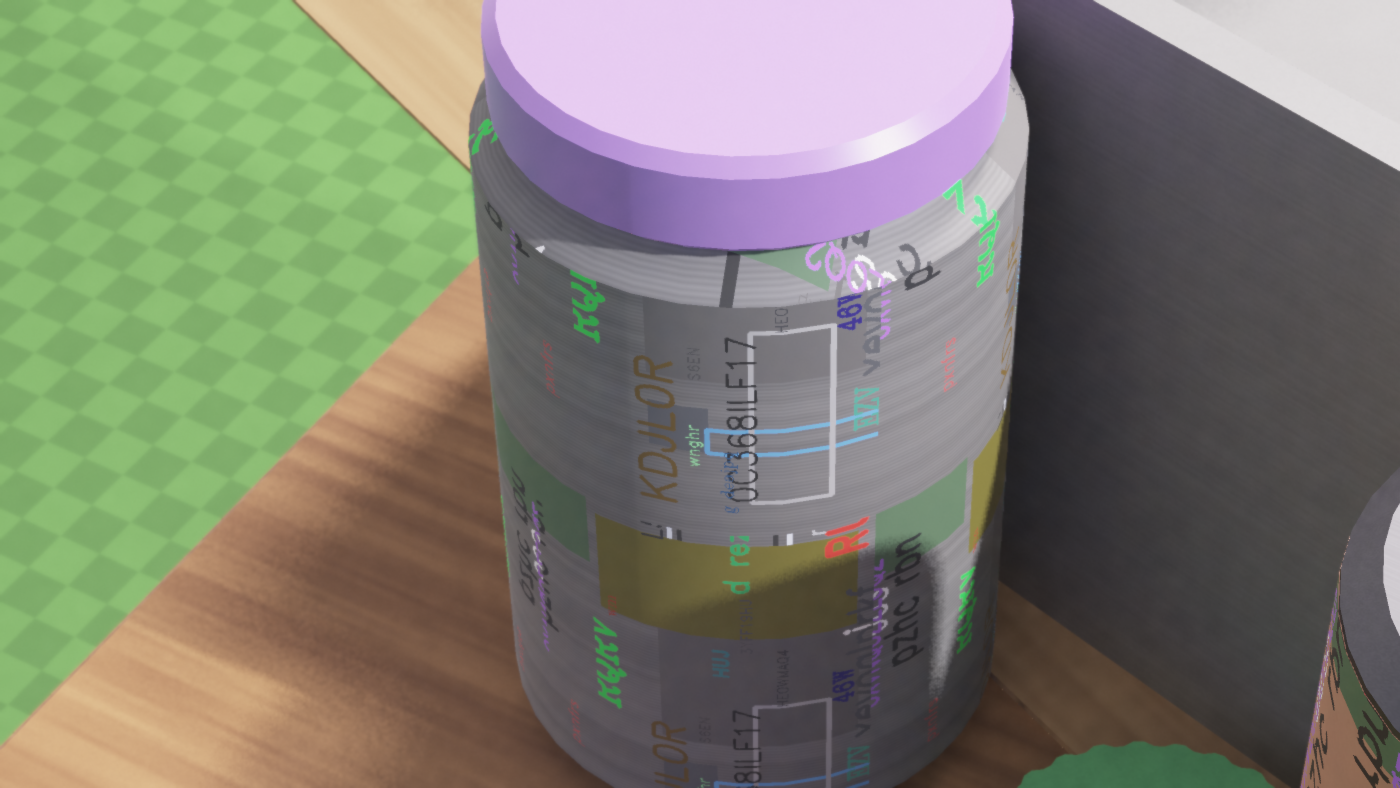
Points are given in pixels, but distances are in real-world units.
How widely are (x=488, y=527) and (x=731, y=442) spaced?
0.116m

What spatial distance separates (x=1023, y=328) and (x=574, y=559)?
7.8 centimetres

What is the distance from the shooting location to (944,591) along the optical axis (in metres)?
0.426

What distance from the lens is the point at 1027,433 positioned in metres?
0.459

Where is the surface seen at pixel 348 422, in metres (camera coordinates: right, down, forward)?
(-0.060, 0.005, 0.517)

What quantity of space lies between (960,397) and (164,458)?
1.483m

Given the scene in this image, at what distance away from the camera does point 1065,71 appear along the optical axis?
1.346ft

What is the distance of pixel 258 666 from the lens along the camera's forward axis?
0.477 metres

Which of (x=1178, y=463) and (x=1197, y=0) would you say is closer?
(x=1178, y=463)

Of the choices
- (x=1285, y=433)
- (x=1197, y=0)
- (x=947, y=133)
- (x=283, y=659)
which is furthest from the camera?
(x=1197, y=0)

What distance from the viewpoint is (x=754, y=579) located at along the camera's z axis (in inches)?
16.07

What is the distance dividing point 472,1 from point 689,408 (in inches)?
9.18

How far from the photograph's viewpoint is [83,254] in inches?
77.97

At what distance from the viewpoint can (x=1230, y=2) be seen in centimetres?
59.4

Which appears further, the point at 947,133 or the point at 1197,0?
the point at 1197,0

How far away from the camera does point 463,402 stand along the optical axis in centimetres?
52.0

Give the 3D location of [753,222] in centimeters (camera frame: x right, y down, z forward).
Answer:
(0.7, -2.1, 36.9)

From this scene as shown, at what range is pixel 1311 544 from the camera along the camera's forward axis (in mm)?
421

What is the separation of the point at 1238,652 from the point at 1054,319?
0.186 feet

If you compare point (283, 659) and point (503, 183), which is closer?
point (503, 183)

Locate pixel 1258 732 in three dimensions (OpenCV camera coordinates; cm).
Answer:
(8.3, 5.0, 45.3)

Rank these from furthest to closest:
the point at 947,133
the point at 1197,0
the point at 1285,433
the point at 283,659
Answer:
1. the point at 1197,0
2. the point at 283,659
3. the point at 1285,433
4. the point at 947,133

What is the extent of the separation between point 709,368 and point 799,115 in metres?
0.035
